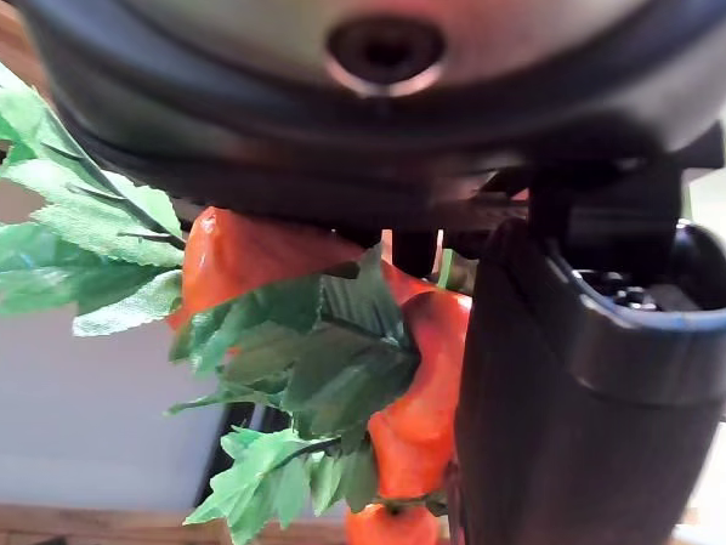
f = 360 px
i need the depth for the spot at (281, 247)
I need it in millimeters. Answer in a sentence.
The estimated depth of the spot at (281, 247) from the camera is 85 mm.
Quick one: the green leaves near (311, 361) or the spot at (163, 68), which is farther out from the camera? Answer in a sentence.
Given the spot at (163, 68) and the green leaves near (311, 361), the farther one from the lens is the green leaves near (311, 361).
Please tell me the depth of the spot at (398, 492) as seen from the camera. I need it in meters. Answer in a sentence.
The range from the camera to the spot at (398, 492) is 0.103 m.
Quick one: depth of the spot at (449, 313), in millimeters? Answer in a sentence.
The spot at (449, 313) is at a depth of 89 mm.
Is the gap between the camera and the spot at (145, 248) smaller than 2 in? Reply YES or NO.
NO.
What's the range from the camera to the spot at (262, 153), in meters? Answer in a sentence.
Relative to the camera, the spot at (262, 153) sits at a depth of 0.054 m.
